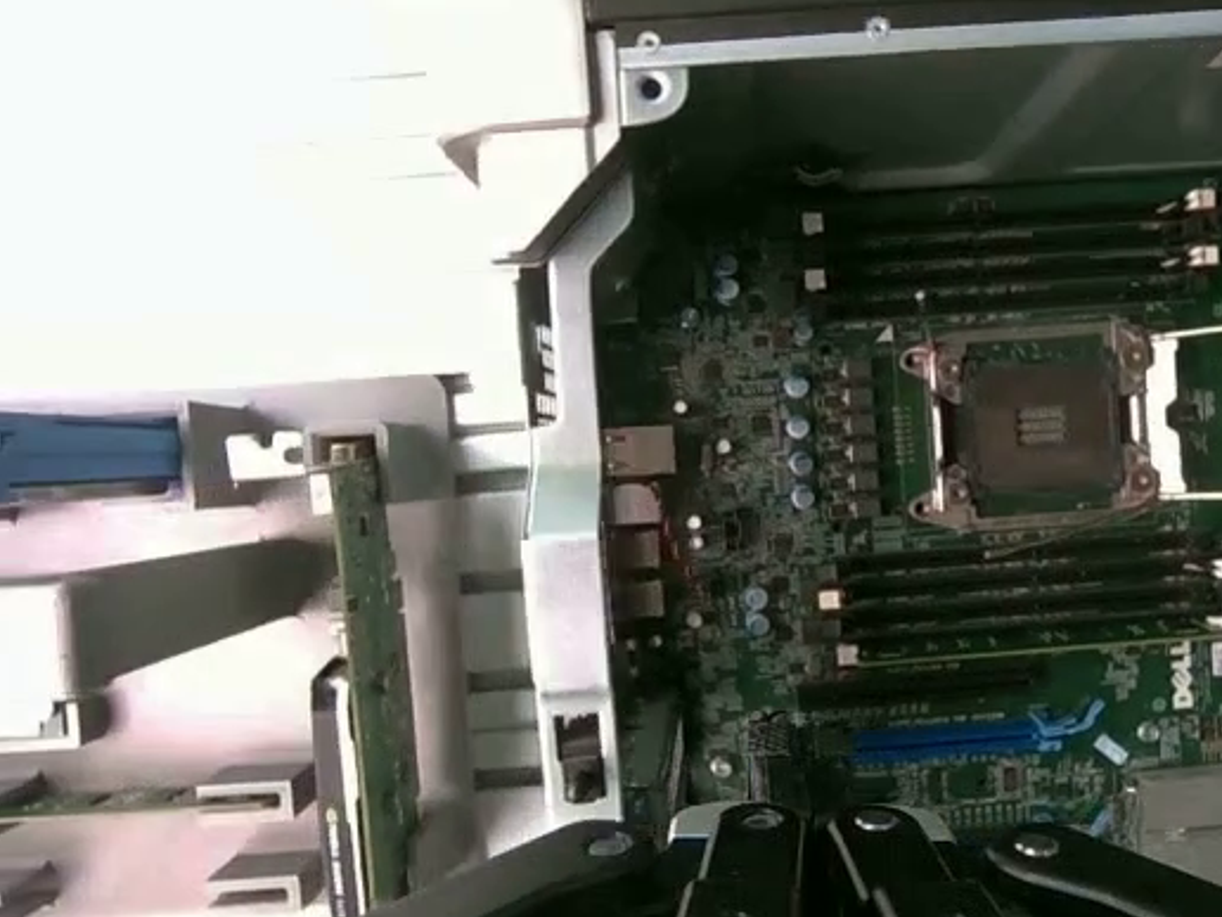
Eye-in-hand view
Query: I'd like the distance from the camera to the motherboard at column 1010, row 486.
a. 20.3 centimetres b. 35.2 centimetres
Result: b
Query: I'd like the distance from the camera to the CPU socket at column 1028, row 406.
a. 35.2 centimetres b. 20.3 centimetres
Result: a
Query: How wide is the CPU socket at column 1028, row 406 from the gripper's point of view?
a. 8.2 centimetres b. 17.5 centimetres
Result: a
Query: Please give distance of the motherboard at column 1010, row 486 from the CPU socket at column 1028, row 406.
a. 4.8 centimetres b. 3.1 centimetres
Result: b
